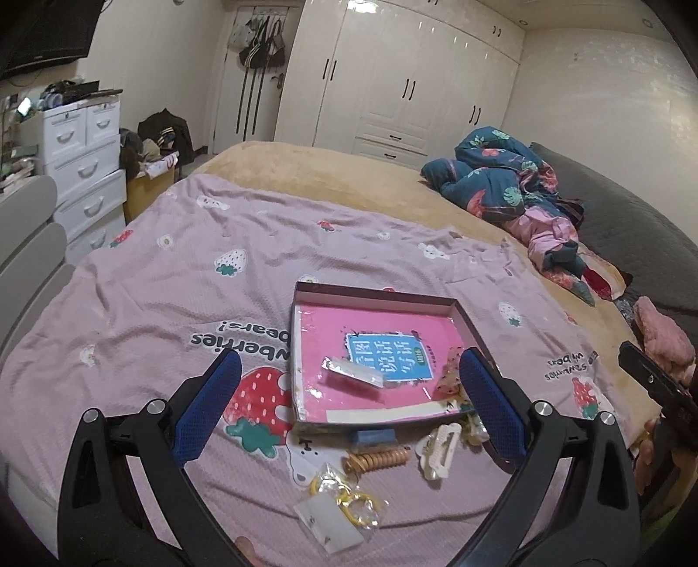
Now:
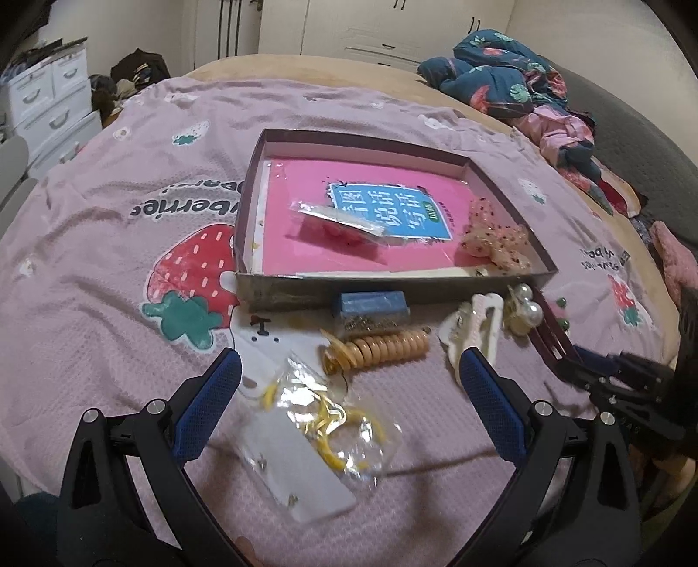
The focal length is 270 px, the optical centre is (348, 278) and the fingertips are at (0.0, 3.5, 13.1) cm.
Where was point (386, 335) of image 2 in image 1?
[382, 452]
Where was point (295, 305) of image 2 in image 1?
[326, 433]
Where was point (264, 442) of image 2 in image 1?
[314, 509]
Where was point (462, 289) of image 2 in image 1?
[433, 421]
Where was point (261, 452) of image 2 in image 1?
[310, 514]
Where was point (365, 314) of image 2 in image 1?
[370, 443]
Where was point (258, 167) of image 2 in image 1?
[294, 320]
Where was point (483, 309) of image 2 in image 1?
[445, 434]
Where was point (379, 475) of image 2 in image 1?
[375, 527]
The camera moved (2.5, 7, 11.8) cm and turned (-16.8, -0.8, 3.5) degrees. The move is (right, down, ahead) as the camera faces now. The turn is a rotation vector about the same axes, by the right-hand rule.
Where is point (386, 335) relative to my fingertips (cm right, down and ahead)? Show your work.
In image 1: (382, 452)
Lens distortion: too large to triangulate
Depth ≈ 17.1 cm
Right of the camera = (x - centre x) × depth / focal length = (386 - 348) × 17.1 / 270 = 2.4 cm
Down from the camera = (y - centre y) × depth / focal length = (335 - 278) × 17.1 / 270 = 3.6 cm
Offset = (right, down, depth) - fingertips = (2.4, 3.6, 17.1) - (0.0, 3.5, 13.1) = (2.4, 0.1, 4.0) cm
Is that point where the fingertips would close? no
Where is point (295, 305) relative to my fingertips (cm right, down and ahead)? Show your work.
In image 1: (326, 433)
Lens distortion: large, but it has little effect on this depth
With the camera's turn undone = (326, 433) rotated by (16.8, 0.8, -3.5) degrees = (338, 341)
Disparity in x = 338 - 295 = 43 px
Pixels from centre = 338 - 348 = -10 px
Depth = (focal length × move right - pixels from centre × move ahead) / disparity = (270 × 2.5 - (-10) × 11.8) / 43 = (675 - (-118)) / 43 = 793 / 43 = 18.4 cm
Right of the camera = (x - centre x) × depth / focal length = (295 - 348) × 18.4 / 270 = -3.6 cm
Down from the camera = (y - centre y) × depth / focal length = (305 - 278) × 18.4 / 270 = 1.8 cm
Offset = (right, down, depth) - fingertips = (-3.6, 1.8, 18.4) - (0.0, 3.5, 13.1) = (-3.6, -1.7, 5.3) cm
Is that point where the fingertips would close? no
